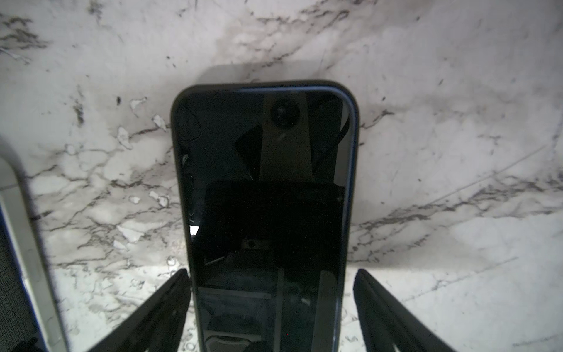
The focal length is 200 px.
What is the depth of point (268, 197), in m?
0.085
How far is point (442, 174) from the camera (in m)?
0.093
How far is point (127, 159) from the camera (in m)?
0.093
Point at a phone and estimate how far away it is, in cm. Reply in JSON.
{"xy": [266, 141], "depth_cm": 8.0}
